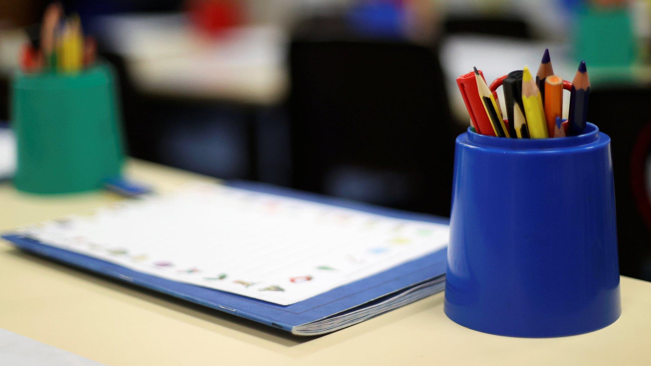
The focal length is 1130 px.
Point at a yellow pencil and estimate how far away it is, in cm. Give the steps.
Location: (533, 107)
Opposite edges: (524, 66), (539, 138)
Size in the image = √((539 - 524)² + (138 - 66)²) = 74 px
Real size ≈ 4.1 cm
Depth = focal length × real size / size in the image = 1130 × 4.1 / 74 = 62.6 cm
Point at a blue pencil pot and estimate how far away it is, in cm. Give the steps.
Location: (532, 236)
Opposite edges: (532, 140), (532, 336)
Size in the image = 336 - 140 = 196 px
Real size ≈ 11.0 cm
Depth = focal length × real size / size in the image = 1130 × 11.0 / 196 = 63.4 cm
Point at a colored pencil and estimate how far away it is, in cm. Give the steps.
Location: (579, 101)
Opposite edges: (575, 135), (583, 61)
Size in the image = √((583 - 575)² + (135 - 61)²) = 74 px
Real size ≈ 4.1 cm
Depth = focal length × real size / size in the image = 1130 × 4.1 / 74 = 62.6 cm
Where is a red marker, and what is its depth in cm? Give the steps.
Location: (475, 103)
Opposite edges: (464, 75), (485, 134)
Size in the image = √((485 - 464)² + (134 - 75)²) = 63 px
Real size ≈ 3.6 cm
Depth = focal length × real size / size in the image = 1130 × 3.6 / 63 = 64.6 cm
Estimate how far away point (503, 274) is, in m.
0.64
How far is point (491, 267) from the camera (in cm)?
64.5
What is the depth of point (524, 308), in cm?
64.0
